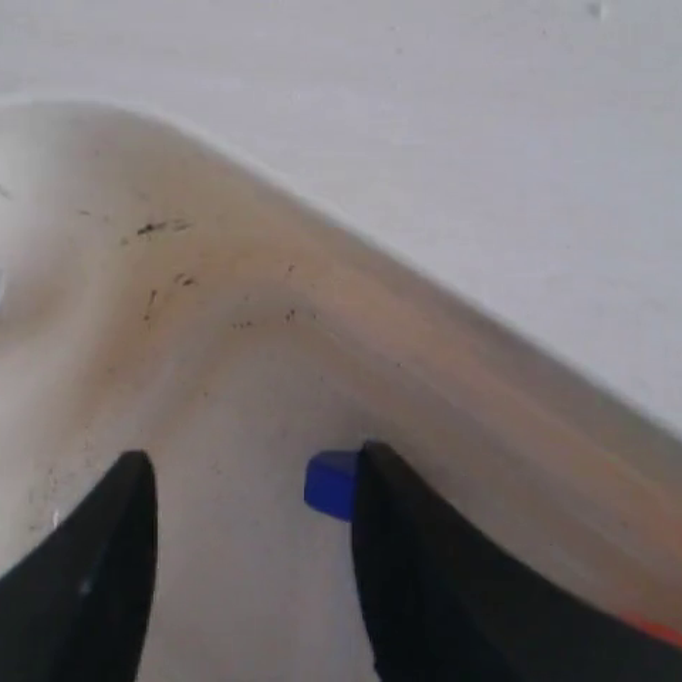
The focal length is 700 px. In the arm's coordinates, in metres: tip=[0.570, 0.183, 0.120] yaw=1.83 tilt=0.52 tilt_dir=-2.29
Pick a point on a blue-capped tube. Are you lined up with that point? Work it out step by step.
Blue-capped tube: pixel (330, 486)
Going straight down, the gripper lands at: (357, 438)
Offset right in the image ~ -0.008 m
Offset up in the image ~ -0.015 m
Image right, in the arm's axes = (cos(yaw), sin(yaw)) = (cos(1.83), sin(1.83)) = (-0.256, 0.967)
Image up, in the arm's axes = (-sin(yaw), cos(yaw)) = (-0.967, -0.256)
Move = offset right * image right + offset up * image up = -0.008 * (-0.256, 0.967) + (-0.015) * (-0.967, -0.256) = (0.017, -0.004) m
Target = tip + move = (0.570, 0.183) + (0.017, -0.004) = (0.587, 0.179) m
Length of the move = sqrt(0.017**2 + (-0.004)**2) = 0.017 m
Lined up (within 0.02 m)? 0.017 < 0.02, so yes
